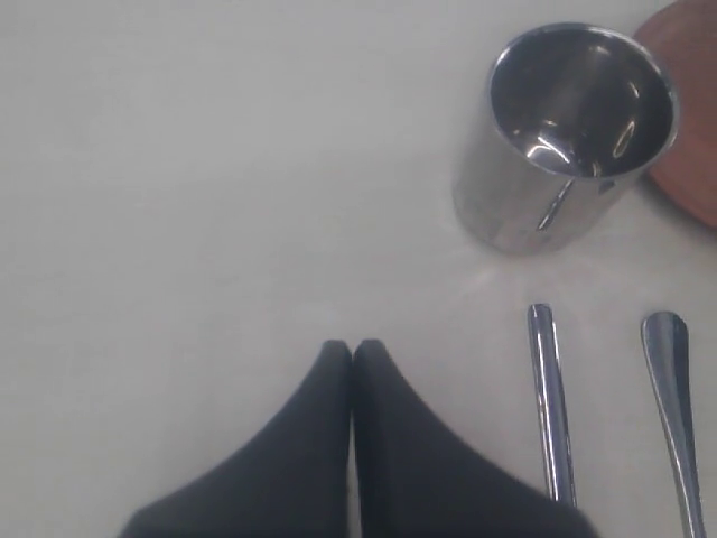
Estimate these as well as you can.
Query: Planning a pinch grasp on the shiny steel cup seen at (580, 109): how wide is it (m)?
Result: About 0.069 m, judging by the image.
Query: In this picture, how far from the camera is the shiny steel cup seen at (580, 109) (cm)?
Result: The depth is 25.4 cm.
